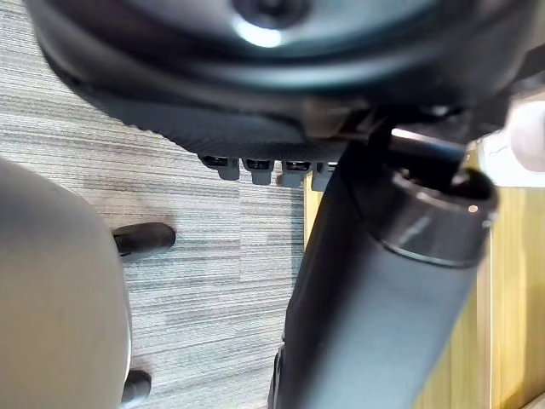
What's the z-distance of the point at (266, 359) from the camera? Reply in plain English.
In this image, the depth of the point at (266, 359) is roughly 24.5 inches.
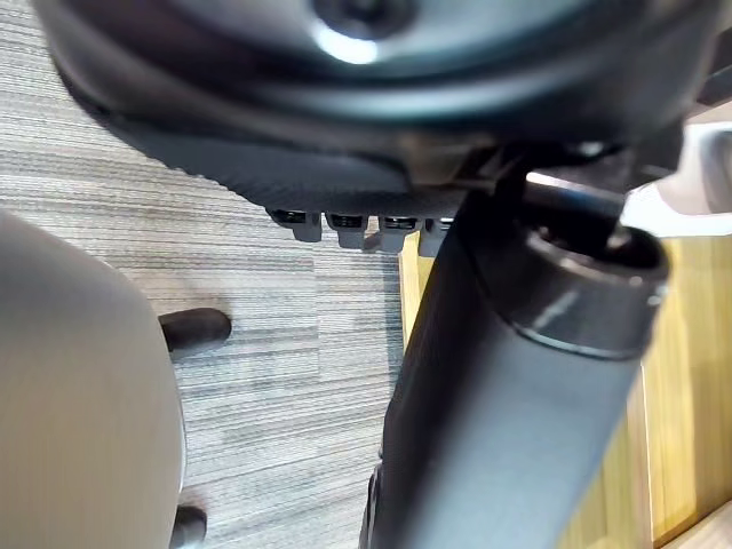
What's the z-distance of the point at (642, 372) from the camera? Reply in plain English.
In this image, the depth of the point at (642, 372) is roughly 10.2 inches.
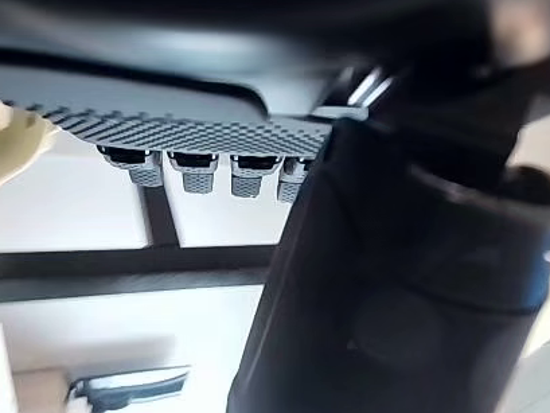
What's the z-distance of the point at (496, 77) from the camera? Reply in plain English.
In this image, the depth of the point at (496, 77) is roughly 2.0 inches.
